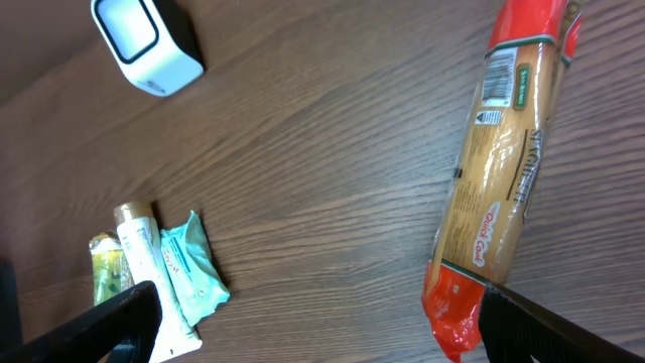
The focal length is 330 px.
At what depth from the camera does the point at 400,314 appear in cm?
32.6

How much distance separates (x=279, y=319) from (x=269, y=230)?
0.340ft

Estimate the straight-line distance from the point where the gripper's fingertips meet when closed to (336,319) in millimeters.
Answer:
284

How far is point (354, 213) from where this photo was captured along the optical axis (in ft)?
1.150

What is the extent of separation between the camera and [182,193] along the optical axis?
0.451 m

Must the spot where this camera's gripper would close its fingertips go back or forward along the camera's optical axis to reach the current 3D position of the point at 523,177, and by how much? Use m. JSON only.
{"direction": "forward", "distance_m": 0.144}

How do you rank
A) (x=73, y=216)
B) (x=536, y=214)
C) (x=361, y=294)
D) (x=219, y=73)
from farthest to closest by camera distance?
(x=73, y=216)
(x=219, y=73)
(x=361, y=294)
(x=536, y=214)

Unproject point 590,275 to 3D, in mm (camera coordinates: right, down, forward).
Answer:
(223, 79, 267)

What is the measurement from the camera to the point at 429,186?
320mm

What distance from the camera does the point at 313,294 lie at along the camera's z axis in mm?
365

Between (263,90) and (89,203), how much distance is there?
1.200 feet

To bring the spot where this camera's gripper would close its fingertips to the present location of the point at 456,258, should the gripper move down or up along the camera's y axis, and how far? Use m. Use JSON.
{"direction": "down", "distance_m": 0.029}

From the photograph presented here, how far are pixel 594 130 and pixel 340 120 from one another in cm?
22.7

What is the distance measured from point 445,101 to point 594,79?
4.61 inches

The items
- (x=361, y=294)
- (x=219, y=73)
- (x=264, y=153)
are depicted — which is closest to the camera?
(x=361, y=294)

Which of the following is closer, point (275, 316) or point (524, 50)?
point (524, 50)

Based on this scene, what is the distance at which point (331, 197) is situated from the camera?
36.2 centimetres

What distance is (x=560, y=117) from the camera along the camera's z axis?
0.918 feet

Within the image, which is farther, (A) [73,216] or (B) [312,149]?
(A) [73,216]

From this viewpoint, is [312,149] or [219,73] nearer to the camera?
[312,149]

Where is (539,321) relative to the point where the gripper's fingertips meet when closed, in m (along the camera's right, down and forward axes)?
(0.047, -0.005, -0.025)

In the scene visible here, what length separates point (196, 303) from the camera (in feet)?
1.332

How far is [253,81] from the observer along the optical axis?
411mm

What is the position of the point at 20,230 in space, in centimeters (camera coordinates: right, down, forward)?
(-56.4, 9.5, 61.1)

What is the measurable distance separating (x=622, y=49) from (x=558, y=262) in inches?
7.18

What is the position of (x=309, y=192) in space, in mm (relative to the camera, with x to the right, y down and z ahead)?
(-11, 14, 373)

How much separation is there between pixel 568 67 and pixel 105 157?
61.1cm
